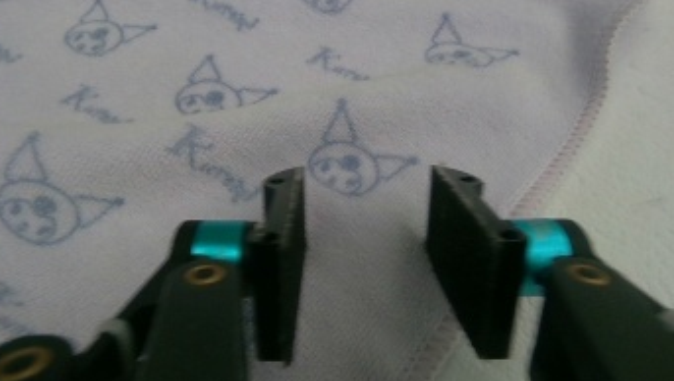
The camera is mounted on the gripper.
From the camera, how far is the surface at [472, 4]? (Unit: inches) No need to be exact. Answer in a sentence.
Answer:
The distance from the camera to the surface at [472, 4] comes out to 6 inches.
Could you estimate how far the surface at [616, 40] is from the camera? (Unit: inches) No need to be exact. Use a full sentence.
Answer:
Along the camera's viewing axis, the surface at [616, 40] is 6 inches out.
Which is at less depth: the surface at [221, 187] or the surface at [278, 305]? Use a full sentence.
Answer:
Depth-wise, of the surface at [221, 187] and the surface at [278, 305], the nearer is the surface at [278, 305].
Tell me if the surface at [449, 301] is beyond 2.9 inches from the camera. Yes or no?
Answer:
Yes.
Is the surface at [450, 158] or the surface at [596, 344] the nearer one? Use a full sentence.
Answer:
Checking the surface at [450, 158] against the surface at [596, 344], the one with less depth is the surface at [596, 344].
Distance of the surface at [472, 4] relative to the surface at [278, 305]? (Unit: inches) No need to be exact. Reply in plain English.
Answer:
Straight-line distance, the surface at [278, 305] to the surface at [472, 4]: 5 inches.
From the surface at [221, 187], how far is the surface at [450, 158]? (Unit: inches) No need to be exact. Use a full sentence.
Answer:
In the real scene, the surface at [221, 187] and the surface at [450, 158] are separated by 2 inches, point to point.
